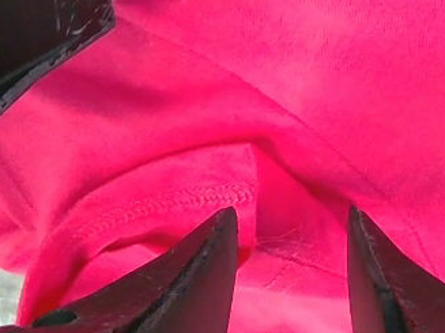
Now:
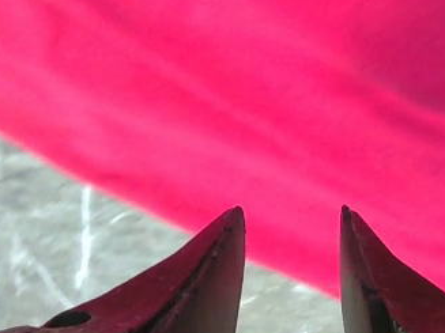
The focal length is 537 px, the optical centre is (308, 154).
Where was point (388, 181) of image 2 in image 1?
out of view
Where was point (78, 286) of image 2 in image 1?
out of view
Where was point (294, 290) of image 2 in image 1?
out of view
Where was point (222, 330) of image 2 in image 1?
on the gripper
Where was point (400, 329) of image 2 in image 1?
on the gripper
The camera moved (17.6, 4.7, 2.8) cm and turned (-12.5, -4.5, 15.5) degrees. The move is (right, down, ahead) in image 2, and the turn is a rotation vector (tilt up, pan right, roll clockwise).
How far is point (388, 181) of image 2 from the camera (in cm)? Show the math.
Match in image 1: out of view, so can't triangulate
Depth ≈ 19.9 cm
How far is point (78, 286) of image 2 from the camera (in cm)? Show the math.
Match in image 1: out of view, so can't triangulate
Depth ≈ 30.4 cm
